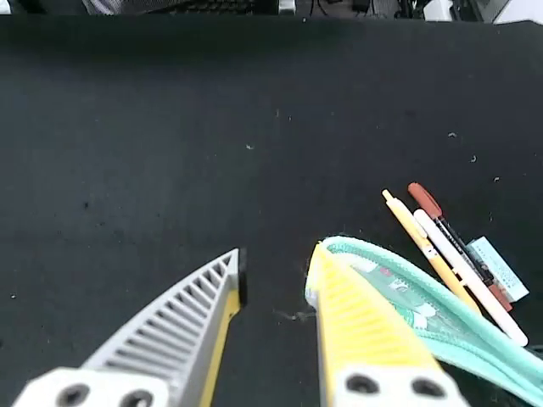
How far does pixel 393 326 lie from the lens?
0.305ft

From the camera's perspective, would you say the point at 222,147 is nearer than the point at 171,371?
No

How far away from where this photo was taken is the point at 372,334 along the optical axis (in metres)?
0.091

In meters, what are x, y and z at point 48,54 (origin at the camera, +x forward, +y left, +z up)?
(0.451, 0.249, 0.168)

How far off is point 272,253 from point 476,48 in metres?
0.357

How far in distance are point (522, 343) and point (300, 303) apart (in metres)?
0.193

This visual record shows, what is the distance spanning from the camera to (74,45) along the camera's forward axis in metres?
0.456

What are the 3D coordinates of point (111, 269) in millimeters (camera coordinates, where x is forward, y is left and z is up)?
(357, 139, -65)

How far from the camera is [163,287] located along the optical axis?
1.154ft

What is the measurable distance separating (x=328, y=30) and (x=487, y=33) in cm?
19.7

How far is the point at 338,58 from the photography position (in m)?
0.460

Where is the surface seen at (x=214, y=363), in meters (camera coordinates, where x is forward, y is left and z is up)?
(0.103, 0.013, -0.044)

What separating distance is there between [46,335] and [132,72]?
11.29 inches

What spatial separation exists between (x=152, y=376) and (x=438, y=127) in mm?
419

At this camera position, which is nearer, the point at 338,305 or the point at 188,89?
the point at 338,305

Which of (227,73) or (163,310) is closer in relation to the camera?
(163,310)

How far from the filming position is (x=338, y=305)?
0.337 ft

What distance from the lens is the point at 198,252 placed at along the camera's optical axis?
36.5 centimetres

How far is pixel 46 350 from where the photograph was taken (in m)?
0.329

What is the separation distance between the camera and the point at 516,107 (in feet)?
1.425

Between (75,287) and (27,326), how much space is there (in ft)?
0.160
